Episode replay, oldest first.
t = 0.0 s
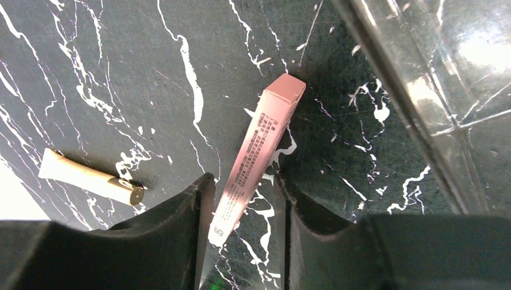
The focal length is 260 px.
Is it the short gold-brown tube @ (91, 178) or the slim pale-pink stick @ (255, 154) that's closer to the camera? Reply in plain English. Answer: Between the slim pale-pink stick @ (255, 154) and the short gold-brown tube @ (91, 178), the nearer to the camera turns out to be the slim pale-pink stick.
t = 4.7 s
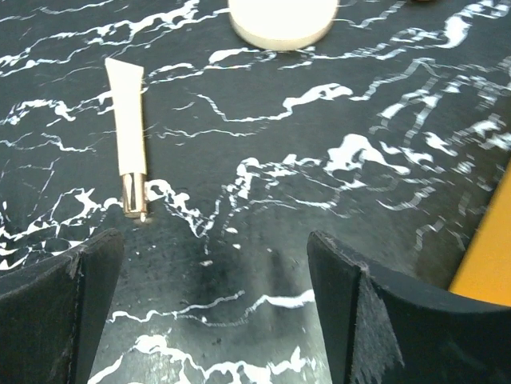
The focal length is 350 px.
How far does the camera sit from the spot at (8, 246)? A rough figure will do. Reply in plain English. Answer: From where the picture was taken, the spot at (8, 246) is about 9in away.
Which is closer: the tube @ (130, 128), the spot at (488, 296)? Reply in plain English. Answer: Of the spot at (488, 296) and the tube @ (130, 128), the one nearer the lens is the spot at (488, 296).
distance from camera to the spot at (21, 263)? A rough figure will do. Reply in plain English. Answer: The distance from the camera to the spot at (21, 263) is 9in.
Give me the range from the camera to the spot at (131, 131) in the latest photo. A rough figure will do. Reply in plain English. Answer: In camera coordinates, the spot at (131, 131) in the latest photo has a depth of 10in.
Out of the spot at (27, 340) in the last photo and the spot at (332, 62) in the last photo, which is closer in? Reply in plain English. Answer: Checking the spot at (27, 340) in the last photo against the spot at (332, 62) in the last photo, the one with less depth is the spot at (27, 340) in the last photo.
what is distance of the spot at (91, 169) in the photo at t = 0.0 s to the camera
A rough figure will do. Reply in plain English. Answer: The camera is separated from the spot at (91, 169) in the photo at t = 0.0 s by 9in.
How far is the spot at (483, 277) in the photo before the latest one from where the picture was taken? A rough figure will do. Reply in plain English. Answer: The spot at (483, 277) in the photo before the latest one appears at a camera distance of 1in.
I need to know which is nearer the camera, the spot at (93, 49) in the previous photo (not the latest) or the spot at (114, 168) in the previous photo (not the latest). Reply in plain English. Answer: Of the spot at (93, 49) in the previous photo (not the latest) and the spot at (114, 168) in the previous photo (not the latest), the camera is closer to the spot at (93, 49) in the previous photo (not the latest).
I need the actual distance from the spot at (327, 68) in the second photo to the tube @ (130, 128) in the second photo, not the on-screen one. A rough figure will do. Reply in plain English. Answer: distance from the spot at (327, 68) in the second photo to the tube @ (130, 128) in the second photo is roughly 6in
